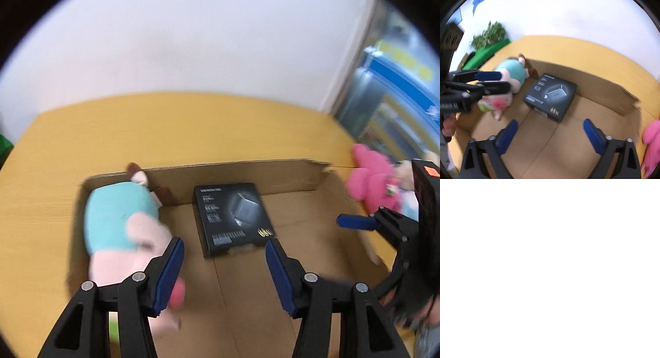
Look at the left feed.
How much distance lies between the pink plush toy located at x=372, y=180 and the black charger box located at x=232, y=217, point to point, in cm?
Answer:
40.4 cm
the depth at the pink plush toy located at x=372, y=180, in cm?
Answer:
35.9 cm
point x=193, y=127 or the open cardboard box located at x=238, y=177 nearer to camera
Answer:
the open cardboard box located at x=238, y=177
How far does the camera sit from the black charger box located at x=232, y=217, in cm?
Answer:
24.7 cm
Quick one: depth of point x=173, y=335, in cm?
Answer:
16.1 cm
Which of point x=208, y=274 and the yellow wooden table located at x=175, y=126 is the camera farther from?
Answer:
the yellow wooden table located at x=175, y=126
